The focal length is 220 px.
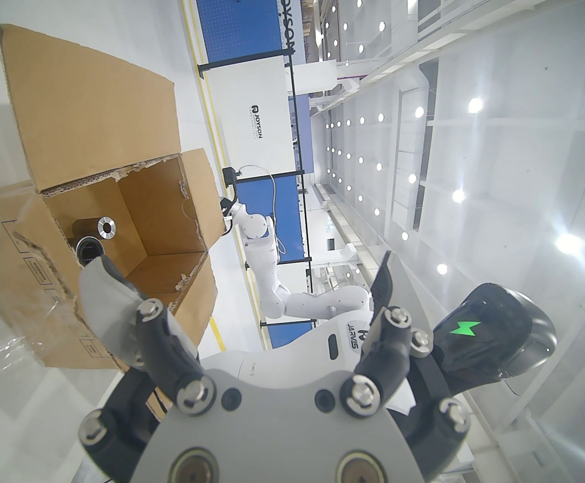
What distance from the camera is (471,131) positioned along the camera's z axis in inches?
161.36

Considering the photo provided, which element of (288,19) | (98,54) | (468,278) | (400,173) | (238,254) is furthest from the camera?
(400,173)

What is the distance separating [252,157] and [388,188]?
505.2 centimetres

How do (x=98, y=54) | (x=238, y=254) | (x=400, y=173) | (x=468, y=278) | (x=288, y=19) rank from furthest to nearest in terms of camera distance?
(x=400, y=173), (x=468, y=278), (x=238, y=254), (x=288, y=19), (x=98, y=54)

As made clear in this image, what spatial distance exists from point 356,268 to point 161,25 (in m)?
7.19

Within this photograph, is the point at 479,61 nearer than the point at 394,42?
Yes

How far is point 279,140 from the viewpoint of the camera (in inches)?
110.81

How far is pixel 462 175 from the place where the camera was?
443.2 centimetres

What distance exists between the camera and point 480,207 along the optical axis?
4.14 metres

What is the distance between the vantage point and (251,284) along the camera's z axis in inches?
153.55

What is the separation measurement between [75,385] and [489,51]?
20.742 feet

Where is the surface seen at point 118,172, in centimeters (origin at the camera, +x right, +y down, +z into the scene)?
(-20.1, -9.1, 26.5)

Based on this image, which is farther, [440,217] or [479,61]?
[440,217]

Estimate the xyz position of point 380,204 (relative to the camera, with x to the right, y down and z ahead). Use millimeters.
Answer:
(3275, -1336, 7069)

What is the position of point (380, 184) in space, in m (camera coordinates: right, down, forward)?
(3.230, -1.953, 6.924)

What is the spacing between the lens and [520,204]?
354.5cm

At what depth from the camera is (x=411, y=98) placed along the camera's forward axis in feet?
17.54

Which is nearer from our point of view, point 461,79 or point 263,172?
point 263,172

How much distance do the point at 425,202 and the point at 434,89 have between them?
260.2cm

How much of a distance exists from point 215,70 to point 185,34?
441mm

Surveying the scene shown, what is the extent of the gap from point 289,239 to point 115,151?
3282mm

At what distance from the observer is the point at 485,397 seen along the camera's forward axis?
13.839ft

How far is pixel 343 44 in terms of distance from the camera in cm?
650.4
